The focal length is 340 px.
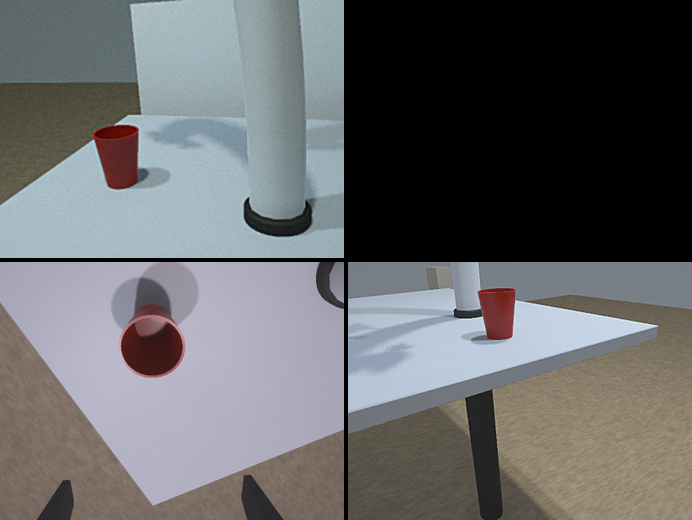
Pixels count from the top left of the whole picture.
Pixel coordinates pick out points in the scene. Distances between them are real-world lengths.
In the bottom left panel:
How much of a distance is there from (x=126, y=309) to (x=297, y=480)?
1470 millimetres

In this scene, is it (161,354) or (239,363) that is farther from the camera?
(239,363)

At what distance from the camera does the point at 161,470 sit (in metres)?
0.603

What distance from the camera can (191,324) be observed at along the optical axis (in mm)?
481

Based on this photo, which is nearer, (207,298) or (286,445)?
(207,298)

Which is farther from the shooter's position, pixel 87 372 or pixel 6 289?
pixel 87 372

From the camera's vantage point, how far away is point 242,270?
0.449 metres

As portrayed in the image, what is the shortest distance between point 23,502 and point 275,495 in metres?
1.236

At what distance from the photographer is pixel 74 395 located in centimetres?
52.5

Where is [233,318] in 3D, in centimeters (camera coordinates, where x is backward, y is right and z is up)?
(-47.9, 8.6, 10.1)

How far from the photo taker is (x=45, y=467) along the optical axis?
156.1cm

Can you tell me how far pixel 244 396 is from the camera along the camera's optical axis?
539 mm

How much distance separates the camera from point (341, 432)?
153.6cm

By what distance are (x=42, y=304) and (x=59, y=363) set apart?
0.287ft

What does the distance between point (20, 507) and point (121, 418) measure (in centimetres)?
140.5

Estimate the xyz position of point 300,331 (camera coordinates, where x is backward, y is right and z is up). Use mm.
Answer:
(-493, 183, 84)

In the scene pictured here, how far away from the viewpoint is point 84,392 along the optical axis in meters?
0.523
